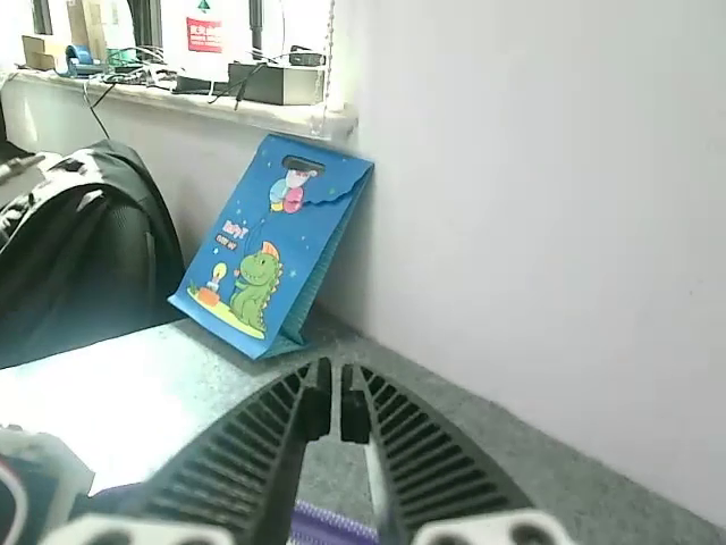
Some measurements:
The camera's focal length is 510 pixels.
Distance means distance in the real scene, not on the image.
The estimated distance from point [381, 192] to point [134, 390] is 0.344 m.
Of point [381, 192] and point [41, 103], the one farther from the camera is point [41, 103].
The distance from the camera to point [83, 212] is 0.747 m.
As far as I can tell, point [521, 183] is 0.481 m from the camera.
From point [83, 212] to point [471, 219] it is 0.569 m.
